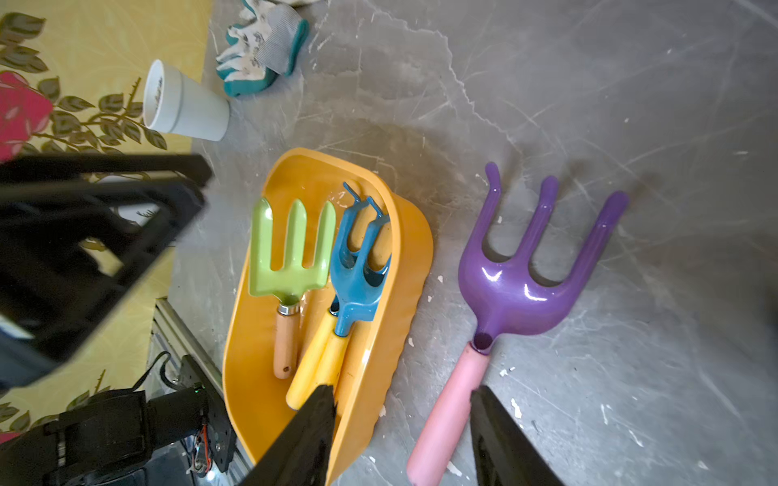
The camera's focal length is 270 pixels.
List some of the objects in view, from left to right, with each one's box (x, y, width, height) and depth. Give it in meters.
- white cup: [143, 60, 87, 81], 0.382 m
- orange plastic bin: [222, 149, 211, 335], 0.250 m
- green garden fork: [248, 198, 88, 181], 0.266 m
- purple garden fork: [406, 162, 222, 324], 0.178 m

